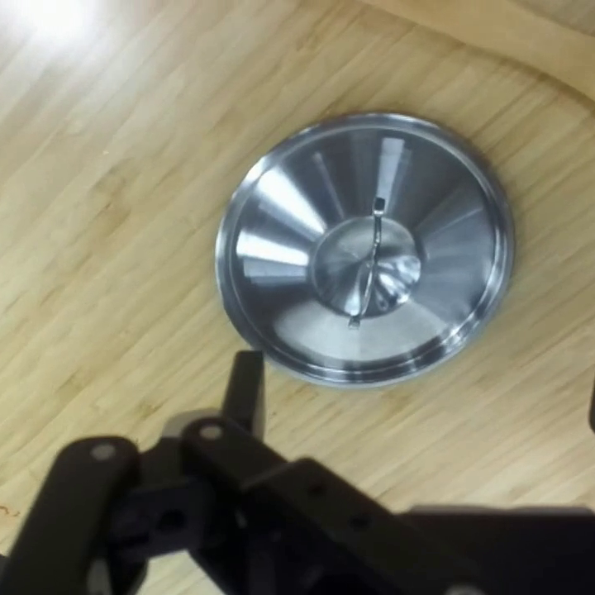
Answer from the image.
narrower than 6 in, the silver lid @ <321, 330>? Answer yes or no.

yes

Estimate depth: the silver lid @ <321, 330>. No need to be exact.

10 in

